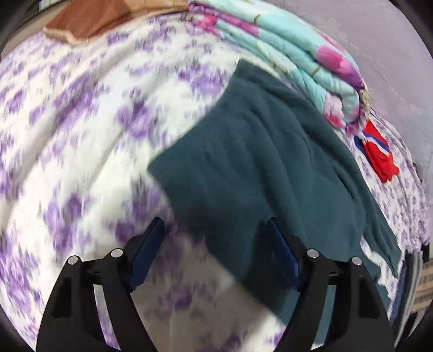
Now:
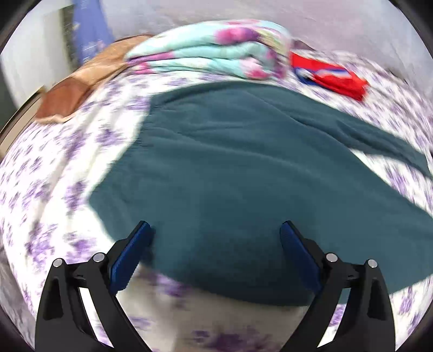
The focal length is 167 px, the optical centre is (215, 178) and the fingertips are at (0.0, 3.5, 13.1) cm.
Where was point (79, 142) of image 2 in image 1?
[84, 101]
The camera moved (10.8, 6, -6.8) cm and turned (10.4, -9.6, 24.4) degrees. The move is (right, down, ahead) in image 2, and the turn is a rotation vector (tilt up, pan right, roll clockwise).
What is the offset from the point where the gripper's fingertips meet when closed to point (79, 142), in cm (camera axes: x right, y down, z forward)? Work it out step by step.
Match in image 1: (84, 101)
Lens distortion: too large to triangulate
Estimated depth ~ 20.6 cm
Right of the camera ~ -22.8 cm
Down from the camera ~ -6.0 cm
From the fingertips = (right, down, depth) - fingertips = (-22.8, -6.0, 20.6) - (0.0, 3.5, 13.1) = (-22.8, -9.5, 7.5) cm
Would the fingertips close on that exact spot? no
